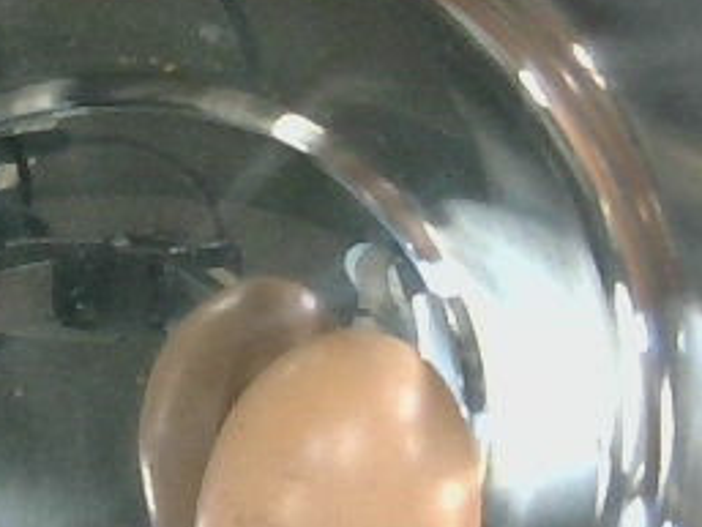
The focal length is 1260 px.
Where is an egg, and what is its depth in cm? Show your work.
Position in the image: (337, 511)
Endpoints: (198, 525), (479, 525)
Apparent size = 479 − 198 = 281 px
Physical size ≈ 4.3 cm
Depth = focal length × physical size ÷ apparent size = 1260 × 4.3 ÷ 281 = 19.3 cm
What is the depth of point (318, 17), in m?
0.21
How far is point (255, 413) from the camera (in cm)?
19.7
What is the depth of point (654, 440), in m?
0.23
